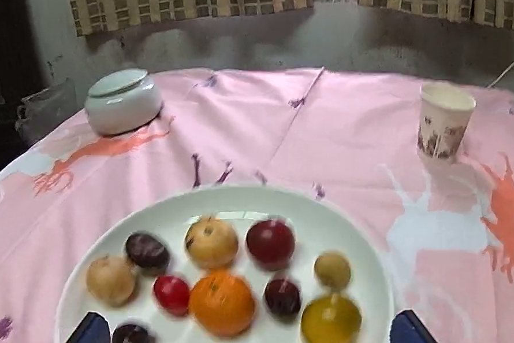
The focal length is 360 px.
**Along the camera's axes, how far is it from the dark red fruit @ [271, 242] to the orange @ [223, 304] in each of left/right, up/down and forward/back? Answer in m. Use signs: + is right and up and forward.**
-0.035, -0.039, -0.045

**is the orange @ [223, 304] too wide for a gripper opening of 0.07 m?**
Nope

